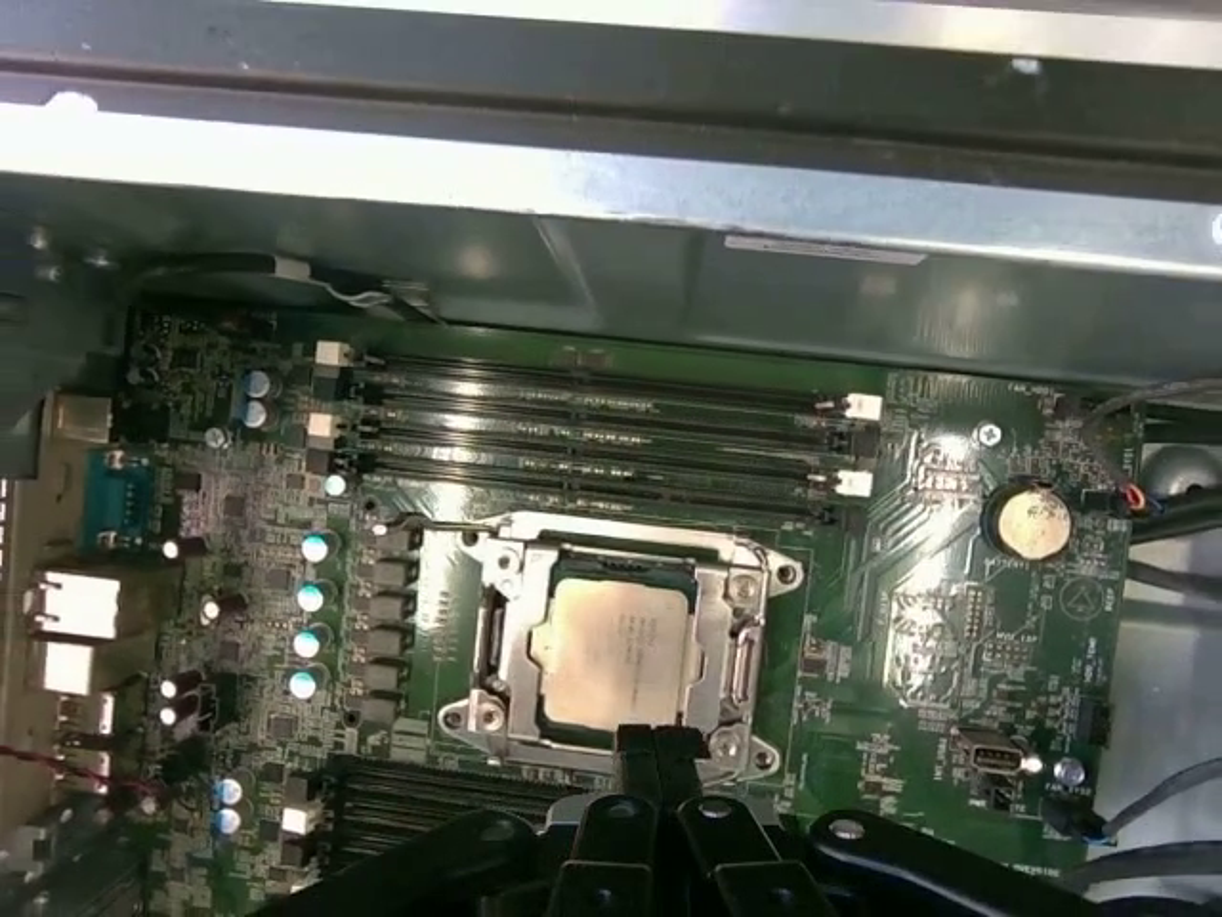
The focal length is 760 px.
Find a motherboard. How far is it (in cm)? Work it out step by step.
Position in the image: (464, 549)
Endpoints: (173, 609), (1109, 668)
Size in pixels = √((1109 − 173)² + (668 − 609)²) = 938 px
Actual size ≈ 28.5 cm
Depth = focal length × actual size / size in pixels = 760 × 28.5 / 938 = 23.1 cm
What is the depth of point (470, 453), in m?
0.229
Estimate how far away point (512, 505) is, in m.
0.229
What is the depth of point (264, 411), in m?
0.226
